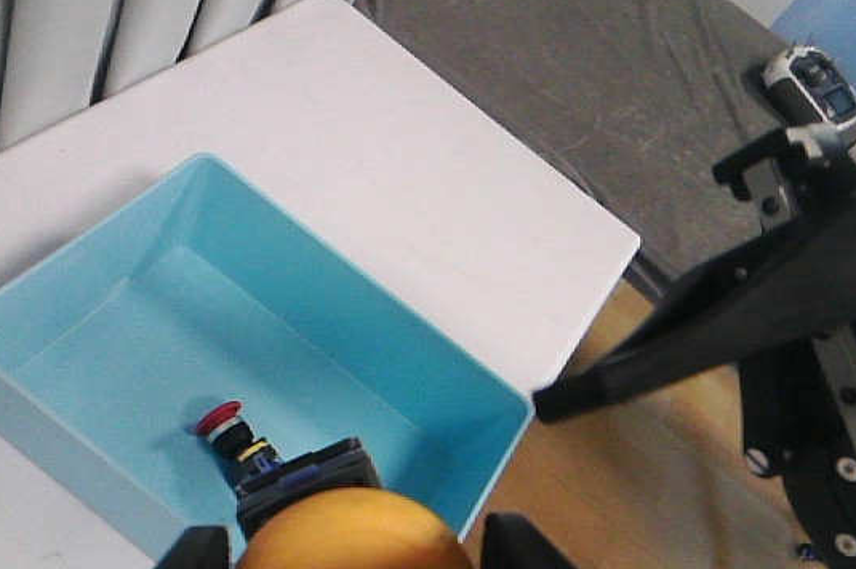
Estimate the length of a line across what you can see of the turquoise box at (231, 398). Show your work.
True size ~ 24.5 cm
Edge pixels: (126, 534), (342, 257)
Size in pixels = sqrt((342 - 126)**2 + (534 - 257)**2) = 351 px
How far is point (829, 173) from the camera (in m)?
0.170
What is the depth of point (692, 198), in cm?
103.9
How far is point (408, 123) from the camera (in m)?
0.862
